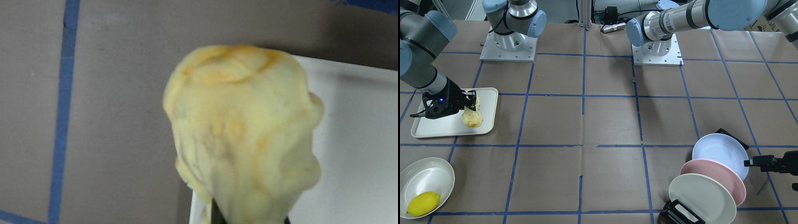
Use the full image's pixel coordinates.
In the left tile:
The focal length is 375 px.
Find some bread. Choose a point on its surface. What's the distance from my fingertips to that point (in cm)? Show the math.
Where the fingertips would meet: at (246, 221), depth ≈ 16.0 cm
Bread: at (238, 135), depth ≈ 14.4 cm
Forward = object depth - fingertip depth = 14.4 - 16.0 = -1.6 cm
Right of the fingertips ≈ -0.4 cm
Down from the fingertips ≈ -3.9 cm
Total distance = √(forward² + right² + down²) = √((-1.6)² + (-0.4)² + (-3.9)²) = 4.2 cm
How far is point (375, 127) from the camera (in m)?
0.254
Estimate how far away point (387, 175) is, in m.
0.262
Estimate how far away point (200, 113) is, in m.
0.153
